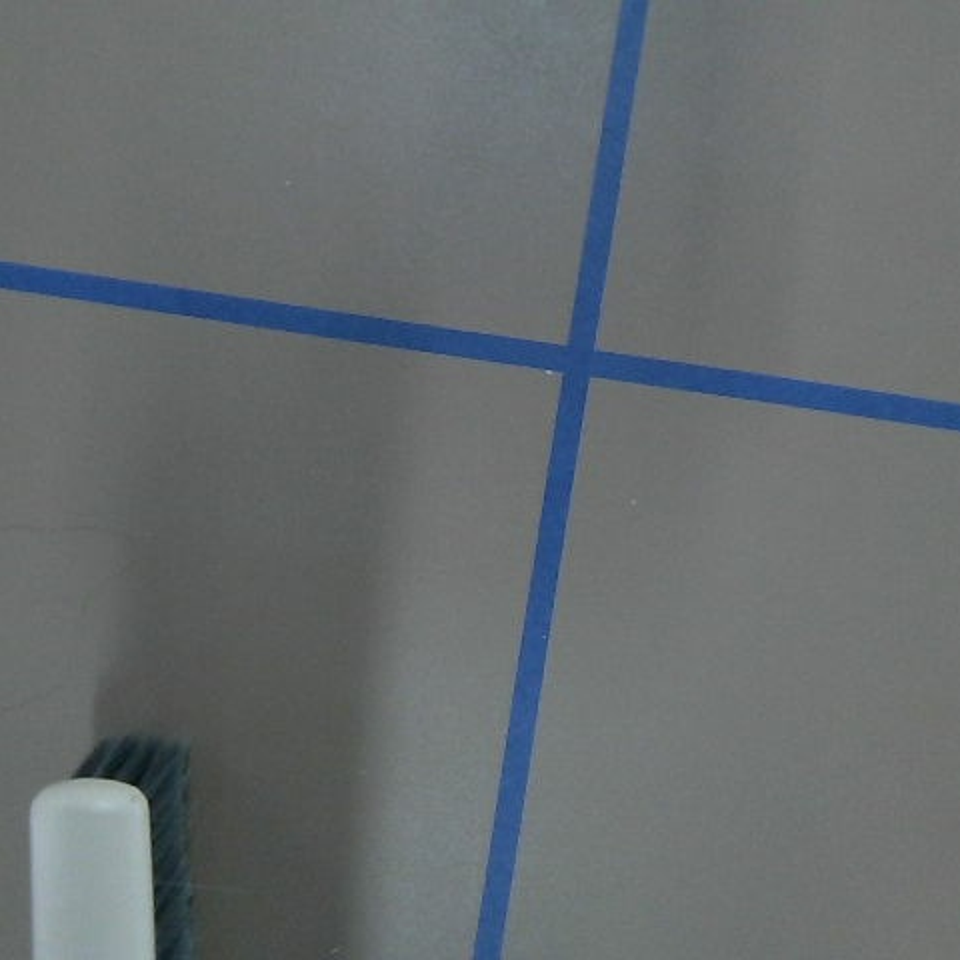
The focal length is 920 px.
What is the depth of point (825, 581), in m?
0.336
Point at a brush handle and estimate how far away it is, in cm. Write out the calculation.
Pixel: (89, 825)
Edge pixels: (33, 870), (151, 868)
Size in the image = √((151 − 33)² + (870 − 868)²) = 118 px
Actual size ≈ 3.6 cm
Depth = focal length × actual size / size in the image = 920 × 3.6 / 118 = 28.1 cm
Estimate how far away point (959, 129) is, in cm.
33.3
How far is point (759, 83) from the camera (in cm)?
33.5
